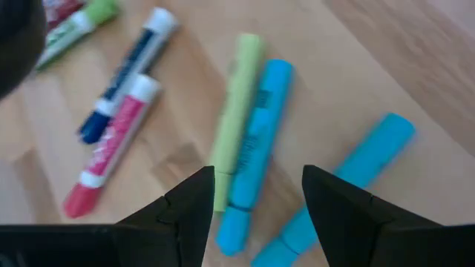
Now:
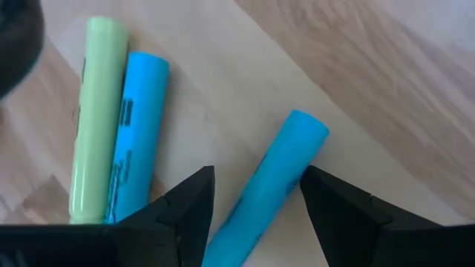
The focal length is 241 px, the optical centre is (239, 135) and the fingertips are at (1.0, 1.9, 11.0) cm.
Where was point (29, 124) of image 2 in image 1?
[180, 105]
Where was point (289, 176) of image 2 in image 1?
[377, 162]
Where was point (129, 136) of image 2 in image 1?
[265, 115]
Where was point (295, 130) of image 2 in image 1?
[388, 128]
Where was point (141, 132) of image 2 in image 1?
[272, 114]
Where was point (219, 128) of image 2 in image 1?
[323, 119]
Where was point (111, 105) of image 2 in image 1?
[249, 93]
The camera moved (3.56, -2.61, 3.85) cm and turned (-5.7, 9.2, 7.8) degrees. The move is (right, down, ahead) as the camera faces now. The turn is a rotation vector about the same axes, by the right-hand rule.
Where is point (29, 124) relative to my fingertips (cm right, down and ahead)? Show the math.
In image 1: (180, 105)
Lens distortion: small
Corrected for the turn = (180, 105) rotated by (5.7, -9.2, -7.8) degrees = (130, 90)
Parallax in x = 130 - 29 = 101 px
Pixels from centre = 130 - 239 = -109 px
Depth = (focal length * move right - pixels from centre * move ahead) / parallax = (241 * 3.56 - (-109) * 3.85) / 101 = (857.96 - (-419.65)) / 101 = 1277.61 / 101 = 12.6 cm
Right of the camera = (x - centre x) * depth / focal length = (29 - 239) * 12.6 / 241 = -11.0 cm
Down from the camera = (y - centre y) * depth / focal length = (124 - 135) * 12.6 / 241 = -0.6 cm
From the fingertips = (right, down, depth) - fingertips = (-11.0, -0.6, 12.6) - (1.0, 1.9, 11.0) = (-12.0, -2.5, 1.6) cm
Between the fingers? no
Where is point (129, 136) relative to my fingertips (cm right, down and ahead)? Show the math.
In image 1: (265, 115)
Lens distortion: small
Corrected for the turn = (265, 115) rotated by (5.7, -9.2, -7.8) degrees = (222, 90)
Parallax in x = 222 - 129 = 93 px
Pixels from centre = 222 - 239 = -17 px
Depth = (focal length * move right - pixels from centre * move ahead) / parallax = (241 * 3.56 - (-17) * 3.85) / 93 = (857.96 - (-65.45)) / 93 = 923.41 / 93 = 9.9 cm
Right of the camera = (x - centre x) * depth / focal length = (129 - 239) * 9.9 / 241 = -4.5 cm
Down from the camera = (y - centre y) * depth / focal length = (136 - 135) * 9.9 / 241 = 0.0 cm
From the fingertips = (right, down, depth) - fingertips = (-4.5, 0.0, 9.9) - (1.0, 1.9, 11.0) = (-5.5, -1.9, -1.1) cm
Between the fingers? no
